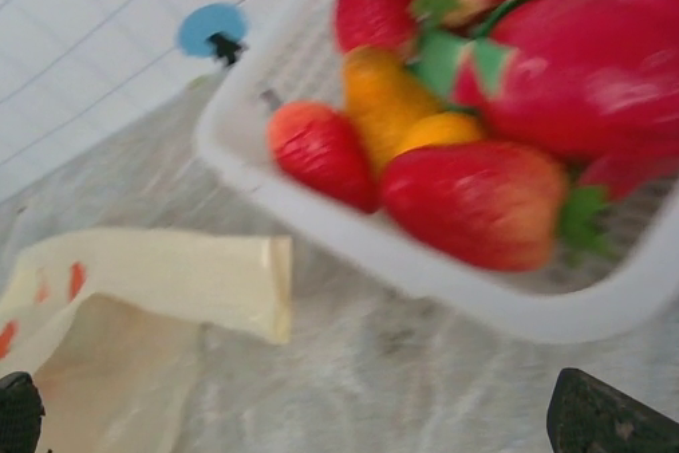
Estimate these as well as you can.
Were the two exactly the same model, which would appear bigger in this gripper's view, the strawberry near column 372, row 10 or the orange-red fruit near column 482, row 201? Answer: the orange-red fruit
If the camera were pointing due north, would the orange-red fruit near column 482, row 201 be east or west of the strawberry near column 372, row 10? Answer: east
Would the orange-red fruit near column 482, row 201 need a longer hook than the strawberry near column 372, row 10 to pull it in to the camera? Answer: no
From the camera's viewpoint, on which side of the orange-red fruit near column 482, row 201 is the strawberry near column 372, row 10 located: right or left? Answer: left
